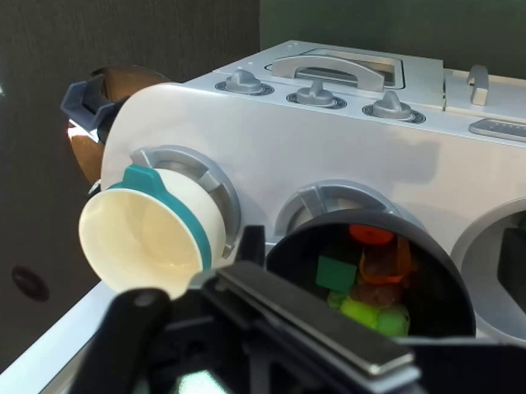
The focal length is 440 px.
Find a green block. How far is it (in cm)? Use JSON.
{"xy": [335, 275], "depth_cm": 38.2}
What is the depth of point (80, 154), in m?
1.187
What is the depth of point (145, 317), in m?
0.093
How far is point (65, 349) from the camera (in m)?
0.955
